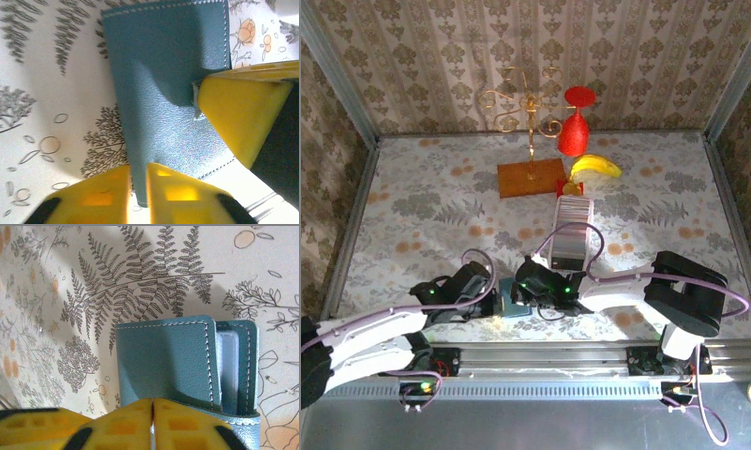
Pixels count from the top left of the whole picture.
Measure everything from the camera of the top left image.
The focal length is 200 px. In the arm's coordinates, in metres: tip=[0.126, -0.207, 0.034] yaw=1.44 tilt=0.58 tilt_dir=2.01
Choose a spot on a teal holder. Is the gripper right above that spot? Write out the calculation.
Teal holder: pixel (164, 68)
Spot straight below the gripper: (119, 156)
Error right in the image ~ 0.017 m
Error up in the image ~ 0.049 m
Image right, in the arm's axes = (cos(yaw), sin(yaw)) = (cos(1.44), sin(1.44)) = (0.130, 0.991)
Image up, in the arm's axes = (-sin(yaw), cos(yaw)) = (-0.991, 0.130)
Move = error right * image right + error up * image up = 0.017 * (0.130, 0.991) + 0.049 * (-0.991, 0.130) = (-0.046, 0.023) m
Target = tip + move = (0.126, -0.207) + (-0.046, 0.023) = (0.080, -0.184) m
Length of the move = sqrt((-0.046)**2 + 0.023**2) = 0.051 m
Lined up (within 0.02 m)? 0.051 >= 0.02, so no
